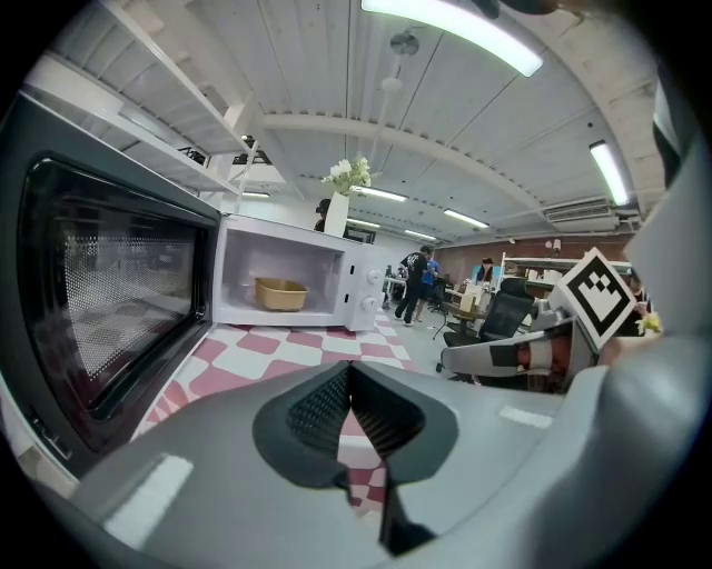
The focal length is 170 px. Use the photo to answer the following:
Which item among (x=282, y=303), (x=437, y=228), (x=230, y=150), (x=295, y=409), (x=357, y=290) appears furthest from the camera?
(x=437, y=228)

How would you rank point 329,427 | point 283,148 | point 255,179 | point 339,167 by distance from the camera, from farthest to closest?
1. point 255,179
2. point 283,148
3. point 339,167
4. point 329,427

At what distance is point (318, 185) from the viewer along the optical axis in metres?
3.802

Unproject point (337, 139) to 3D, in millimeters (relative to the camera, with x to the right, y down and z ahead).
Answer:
(-243, -2261, 2186)

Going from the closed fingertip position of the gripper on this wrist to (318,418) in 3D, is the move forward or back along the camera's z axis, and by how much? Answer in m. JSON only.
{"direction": "back", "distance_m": 0.044}

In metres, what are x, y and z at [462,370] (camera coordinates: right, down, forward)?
(0.105, 0.086, 0.133)

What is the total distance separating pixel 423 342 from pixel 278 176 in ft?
15.611

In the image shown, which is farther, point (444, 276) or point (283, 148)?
point (444, 276)

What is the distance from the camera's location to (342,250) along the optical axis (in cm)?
42.0

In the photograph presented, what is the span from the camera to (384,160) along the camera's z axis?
253.9 centimetres

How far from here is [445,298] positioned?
465.8 centimetres

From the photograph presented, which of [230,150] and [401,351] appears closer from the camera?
[401,351]

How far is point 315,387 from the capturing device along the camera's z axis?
0.225ft

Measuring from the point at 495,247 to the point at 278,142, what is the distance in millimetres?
5371

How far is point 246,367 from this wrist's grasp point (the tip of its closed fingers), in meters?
0.238

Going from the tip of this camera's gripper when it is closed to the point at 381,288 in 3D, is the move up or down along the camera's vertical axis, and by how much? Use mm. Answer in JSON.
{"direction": "up", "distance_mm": 34}

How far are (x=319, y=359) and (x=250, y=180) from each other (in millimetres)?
4930

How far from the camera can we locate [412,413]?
5.4cm

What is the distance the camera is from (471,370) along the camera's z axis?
126 millimetres

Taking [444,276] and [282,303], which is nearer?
[282,303]

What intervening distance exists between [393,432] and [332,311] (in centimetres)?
39.2

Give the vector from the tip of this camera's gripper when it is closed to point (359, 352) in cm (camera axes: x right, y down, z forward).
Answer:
(0.8, 11.1, 25.6)

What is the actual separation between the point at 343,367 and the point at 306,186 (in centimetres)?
474.2

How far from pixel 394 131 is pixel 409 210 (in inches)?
100.00

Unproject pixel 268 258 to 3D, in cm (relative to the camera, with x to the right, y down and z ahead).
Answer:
(-31.0, -8.5, 57.6)

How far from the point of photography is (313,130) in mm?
2008

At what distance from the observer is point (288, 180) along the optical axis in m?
3.395
